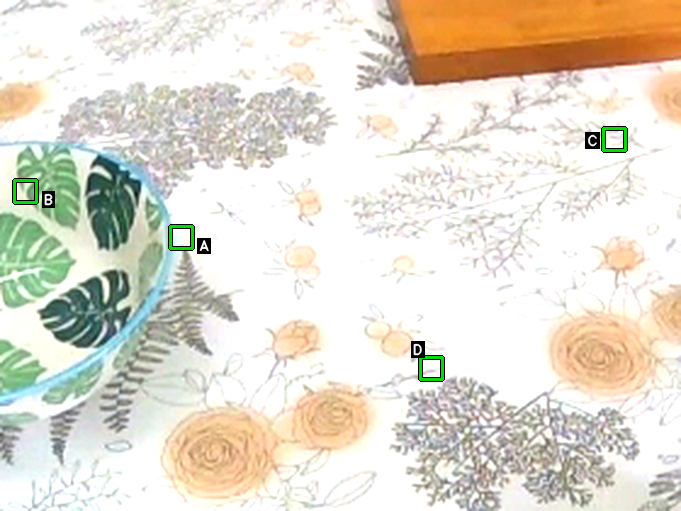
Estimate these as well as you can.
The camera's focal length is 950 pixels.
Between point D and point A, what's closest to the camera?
Between point A and point D, the nearer to the camera turns out to be point D.
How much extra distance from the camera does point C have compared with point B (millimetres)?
From the viewpoint, point C is farther than point B by approximately 75 millimeters.
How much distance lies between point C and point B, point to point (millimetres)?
Point C and point B sit about 261 millimeters from each other.
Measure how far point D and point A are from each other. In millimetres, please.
Between point D and point A, the distance is 126 millimeters.
